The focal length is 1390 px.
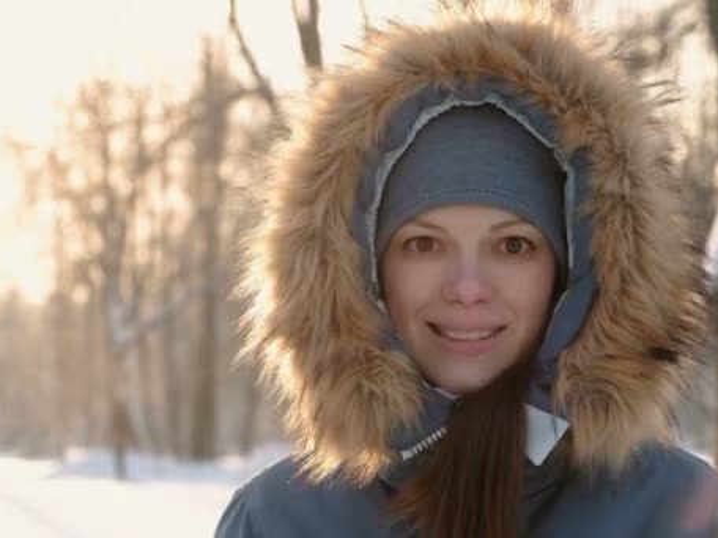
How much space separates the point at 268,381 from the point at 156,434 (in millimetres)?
30235

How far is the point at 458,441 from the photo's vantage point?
219 centimetres

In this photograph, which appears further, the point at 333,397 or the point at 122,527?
the point at 122,527

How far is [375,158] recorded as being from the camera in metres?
2.38

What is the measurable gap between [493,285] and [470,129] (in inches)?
10.6

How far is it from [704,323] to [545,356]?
0.95 ft

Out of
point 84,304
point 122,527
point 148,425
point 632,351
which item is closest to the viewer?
point 632,351

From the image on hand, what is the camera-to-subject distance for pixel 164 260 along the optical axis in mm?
33814

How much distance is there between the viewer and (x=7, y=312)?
74251mm

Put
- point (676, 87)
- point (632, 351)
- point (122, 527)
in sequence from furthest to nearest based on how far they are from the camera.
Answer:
point (122, 527), point (676, 87), point (632, 351)

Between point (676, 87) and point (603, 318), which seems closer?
point (603, 318)

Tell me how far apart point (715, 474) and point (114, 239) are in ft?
70.7

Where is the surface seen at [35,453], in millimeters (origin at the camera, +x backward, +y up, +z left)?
(-61561, -8201, 14343)

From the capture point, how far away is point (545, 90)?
91.1 inches

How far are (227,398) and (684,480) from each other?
5241 cm

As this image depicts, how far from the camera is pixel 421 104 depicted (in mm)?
2361

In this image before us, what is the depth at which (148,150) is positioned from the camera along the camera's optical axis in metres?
23.4

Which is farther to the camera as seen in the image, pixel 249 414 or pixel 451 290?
pixel 249 414

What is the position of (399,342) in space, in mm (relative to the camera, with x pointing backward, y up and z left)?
(-2327, -122, -67)

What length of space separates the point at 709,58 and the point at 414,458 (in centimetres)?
1168

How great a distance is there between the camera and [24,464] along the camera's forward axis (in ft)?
105

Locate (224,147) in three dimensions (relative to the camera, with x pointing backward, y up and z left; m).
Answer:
(-26.02, 2.28, 2.52)

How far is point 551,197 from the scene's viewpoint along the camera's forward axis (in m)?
2.31
